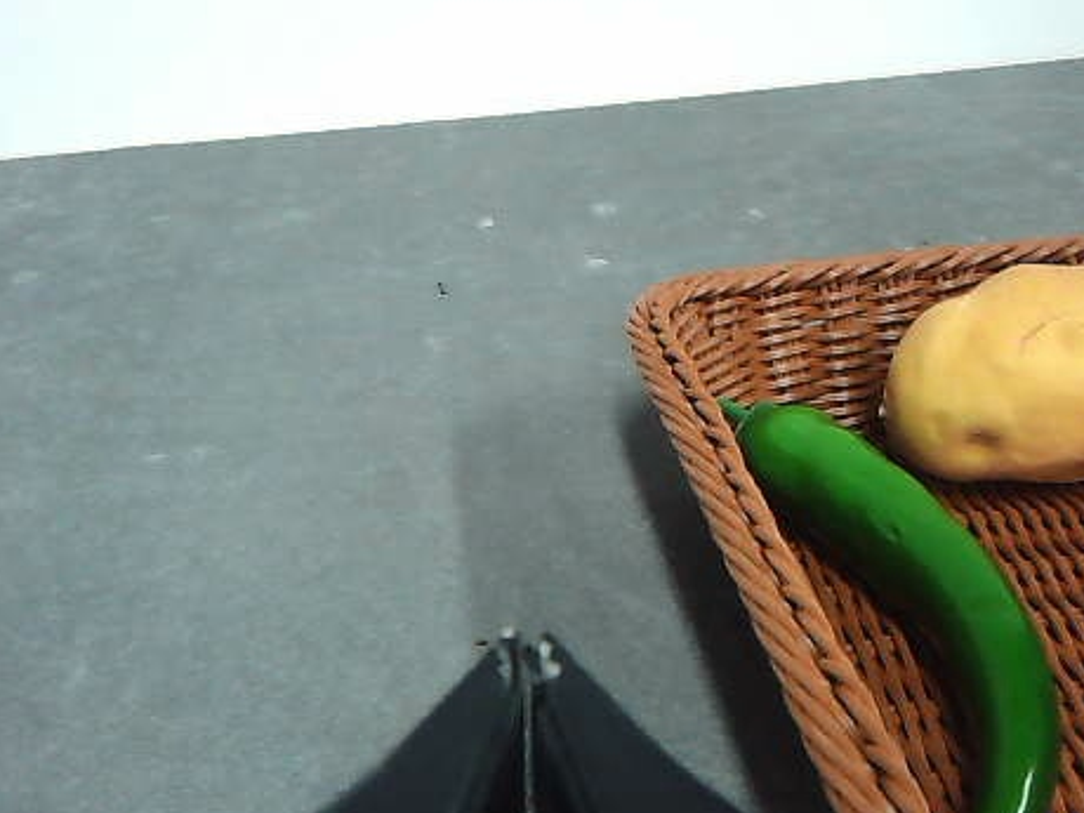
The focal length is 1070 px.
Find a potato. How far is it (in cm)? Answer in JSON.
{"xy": [1045, 371], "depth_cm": 29.2}
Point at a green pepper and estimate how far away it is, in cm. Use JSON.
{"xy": [924, 571], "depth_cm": 26.2}
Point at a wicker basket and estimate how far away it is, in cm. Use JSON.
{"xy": [792, 597], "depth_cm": 22.5}
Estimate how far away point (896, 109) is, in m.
0.666
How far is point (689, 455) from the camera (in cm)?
26.4
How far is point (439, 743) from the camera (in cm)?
10.0
